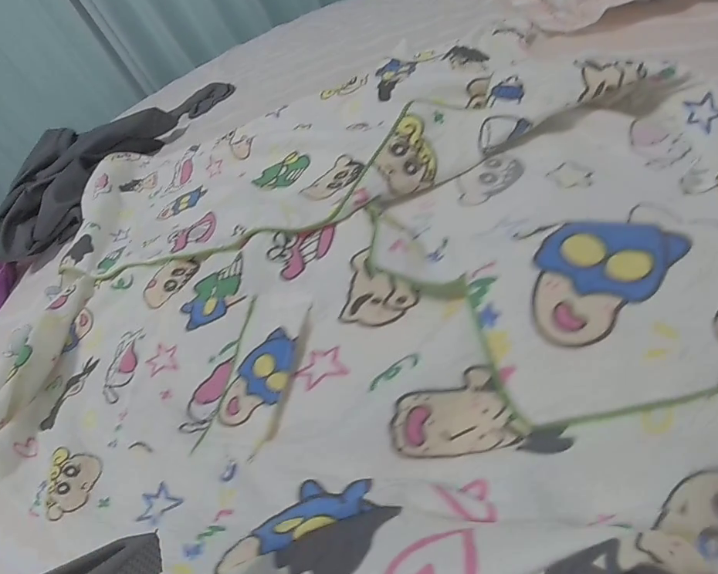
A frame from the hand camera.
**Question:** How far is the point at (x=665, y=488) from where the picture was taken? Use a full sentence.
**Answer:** The range from the camera to the point at (x=665, y=488) is 8.4 centimetres.

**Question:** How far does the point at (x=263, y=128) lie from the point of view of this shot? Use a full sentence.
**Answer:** Relative to the camera, the point at (x=263, y=128) sits at a depth of 37.4 centimetres.

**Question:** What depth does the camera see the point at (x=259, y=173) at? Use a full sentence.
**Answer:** In this image, the depth of the point at (x=259, y=173) is roughly 33.0 centimetres.

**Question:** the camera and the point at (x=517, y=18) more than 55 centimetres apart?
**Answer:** no

